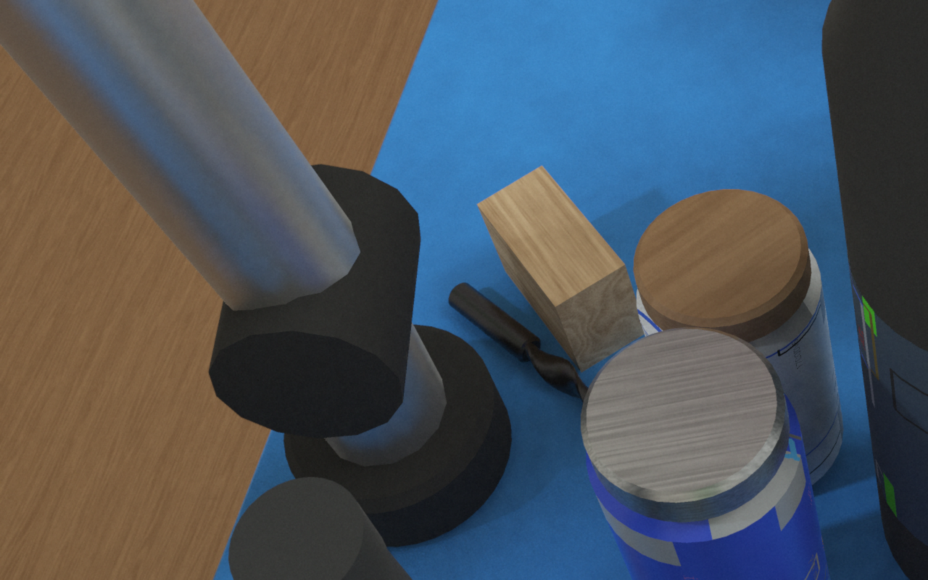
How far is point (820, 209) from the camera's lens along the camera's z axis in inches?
24.00

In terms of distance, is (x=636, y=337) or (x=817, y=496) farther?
(x=636, y=337)

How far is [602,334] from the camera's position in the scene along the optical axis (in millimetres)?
584

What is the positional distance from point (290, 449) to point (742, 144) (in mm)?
239

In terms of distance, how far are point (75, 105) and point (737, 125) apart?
1.103 ft

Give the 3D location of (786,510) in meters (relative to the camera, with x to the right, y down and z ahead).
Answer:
(0.088, 0.060, 0.401)

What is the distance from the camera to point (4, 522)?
1.76m

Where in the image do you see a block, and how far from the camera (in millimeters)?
[562, 267], 570 millimeters

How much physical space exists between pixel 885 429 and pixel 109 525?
140.9 centimetres

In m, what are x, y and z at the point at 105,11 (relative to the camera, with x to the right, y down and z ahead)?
(-0.094, -0.073, 0.384)

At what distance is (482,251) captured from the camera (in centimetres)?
64.8

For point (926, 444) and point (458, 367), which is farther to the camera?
point (458, 367)

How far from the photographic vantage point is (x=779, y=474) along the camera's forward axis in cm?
39.5

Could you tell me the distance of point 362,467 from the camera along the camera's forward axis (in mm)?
553

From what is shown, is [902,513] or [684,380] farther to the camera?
[902,513]

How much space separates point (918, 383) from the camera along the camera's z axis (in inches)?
15.46

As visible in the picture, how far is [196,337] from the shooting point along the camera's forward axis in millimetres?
1856

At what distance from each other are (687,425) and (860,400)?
0.598 ft
